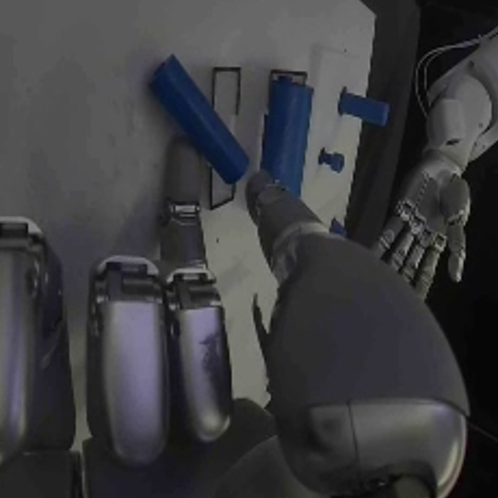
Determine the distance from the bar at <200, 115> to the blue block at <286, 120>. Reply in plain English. The blue block at <286, 120> lies at a distance from the bar at <200, 115> of about 5.7 centimetres.
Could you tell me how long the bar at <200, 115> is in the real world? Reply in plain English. In real life, the bar at <200, 115> is about 5.8 centimetres long.
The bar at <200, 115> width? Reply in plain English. To fit around the bar at <200, 115>, the fingers should spread 1.7 centimetres.
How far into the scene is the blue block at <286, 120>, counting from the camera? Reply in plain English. Seen from the camera, the blue block at <286, 120> lies at a depth of 15.6 centimetres.
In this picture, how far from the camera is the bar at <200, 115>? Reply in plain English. The depth of the bar at <200, 115> is 12.1 centimetres.
